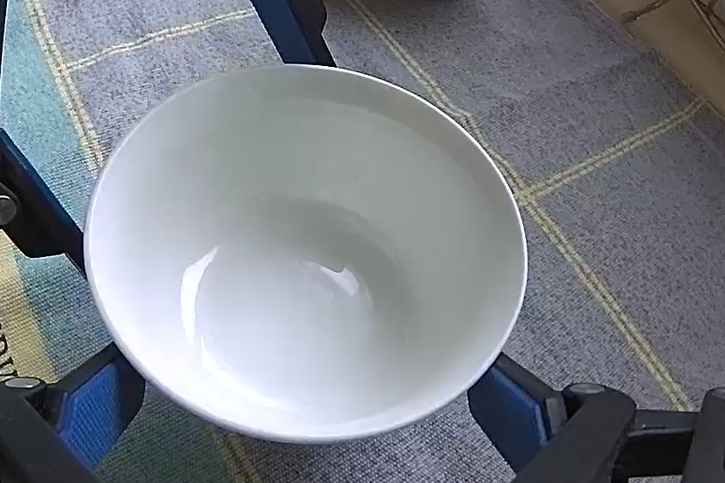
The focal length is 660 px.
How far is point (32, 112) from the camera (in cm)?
26.4
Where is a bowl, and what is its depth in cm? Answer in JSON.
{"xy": [303, 248], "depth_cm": 18.1}
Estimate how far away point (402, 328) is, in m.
0.158
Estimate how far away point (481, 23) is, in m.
0.339
